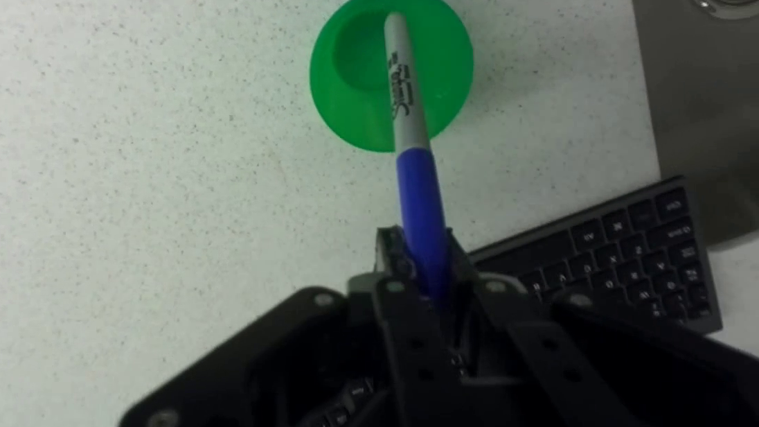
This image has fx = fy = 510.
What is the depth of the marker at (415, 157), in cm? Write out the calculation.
Actual size ≈ 1.2 cm
Edge pixels: (396, 160), (432, 155)
Size in pixels = sqrt((432 - 396)^2 + (160 - 155)^2) = 36 px
Distance = focal length * actual size / size in pixels = 510 * 1.2 / 36 = 17.0 cm
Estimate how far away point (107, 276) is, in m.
0.370
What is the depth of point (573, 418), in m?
0.077
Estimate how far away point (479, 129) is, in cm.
33.6
